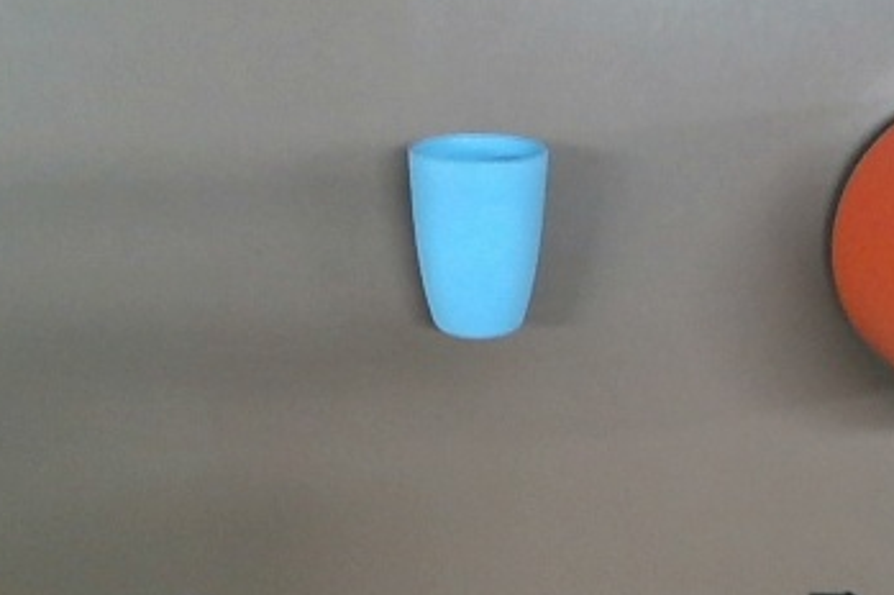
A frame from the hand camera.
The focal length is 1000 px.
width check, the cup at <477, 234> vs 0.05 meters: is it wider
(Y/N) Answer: Y
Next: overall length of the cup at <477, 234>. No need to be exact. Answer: about 0.12 meters
